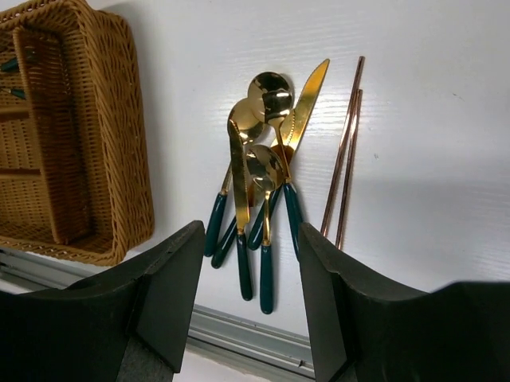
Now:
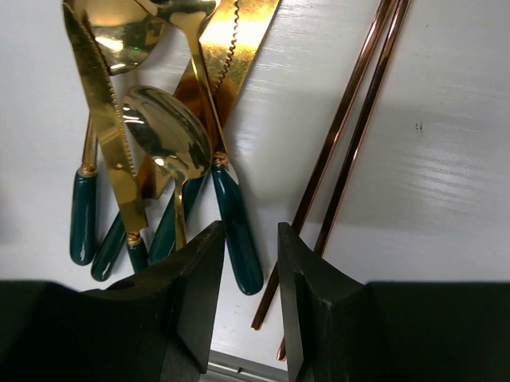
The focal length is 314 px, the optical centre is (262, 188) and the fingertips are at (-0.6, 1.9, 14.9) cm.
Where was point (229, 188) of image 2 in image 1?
[292, 194]
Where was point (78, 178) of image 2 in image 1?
[218, 196]
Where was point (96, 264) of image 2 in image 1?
[216, 254]
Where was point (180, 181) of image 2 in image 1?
[268, 191]
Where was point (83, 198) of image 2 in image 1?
[218, 208]
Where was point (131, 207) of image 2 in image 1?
[242, 210]
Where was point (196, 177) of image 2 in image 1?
[276, 188]
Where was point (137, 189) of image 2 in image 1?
[246, 199]
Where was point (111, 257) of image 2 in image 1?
[225, 249]
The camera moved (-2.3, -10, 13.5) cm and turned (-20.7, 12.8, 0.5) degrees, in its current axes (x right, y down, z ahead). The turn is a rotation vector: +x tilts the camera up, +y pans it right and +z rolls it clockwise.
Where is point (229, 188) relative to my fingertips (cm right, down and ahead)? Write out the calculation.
In image 1: (292, 194)
Lens distortion: small
With the camera's turn undone = (292, 194) rotated by (20.7, -12.8, -0.5) degrees = (220, 75)
Disparity in y = 75 - 188 = -113 px
Pixels from centre = 75 - 188 = -113 px
Depth = (focal length × move down - pixels from centre × move ahead) / disparity = (314 × (-10) - (-113) × 13.5) / (-113) = (-3140 - (-1525.5)) / (-113) = -1614.5 / (-113) = 14.3 cm
Right of the camera = (x - centre x) × depth / focal length = (229 - 262) × 14.3 / 314 = -1.5 cm
Down from the camera = (y - centre y) × depth / focal length = (188 - 188) × 14.3 / 314 = 0.0 cm
From the fingertips = (right, down, depth) - fingertips = (-1.5, 0.0, 14.3) - (-0.6, 1.9, 14.9) = (-0.9, -1.9, -0.6) cm
Between the fingers? maybe
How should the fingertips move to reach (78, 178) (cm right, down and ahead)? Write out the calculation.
In image 1: (218, 196)
Lens distortion: small
With the camera's turn undone = (218, 196) rotated by (20.7, -12.8, -0.5) degrees = (136, 75)
Disparity in y = 75 - 178 = -103 px
Pixels from centre = 75 - 188 = -113 px
Depth = (focal length × move down - pixels from centre × move ahead) / disparity = (314 × (-10) - (-113) × 13.5) / (-103) = (-3140 - (-1525.5)) / (-103) = -1614.5 / (-103) = 15.7 cm
Right of the camera = (x - centre x) × depth / focal length = (78 - 262) × 15.7 / 314 = -9.2 cm
Down from the camera = (y - centre y) × depth / focal length = (178 - 188) × 15.7 / 314 = -0.5 cm
From the fingertips = (right, down, depth) - fingertips = (-9.2, -0.5, 15.7) - (-0.6, 1.9, 14.9) = (-8.6, -2.4, 0.8) cm
Between the fingers? no
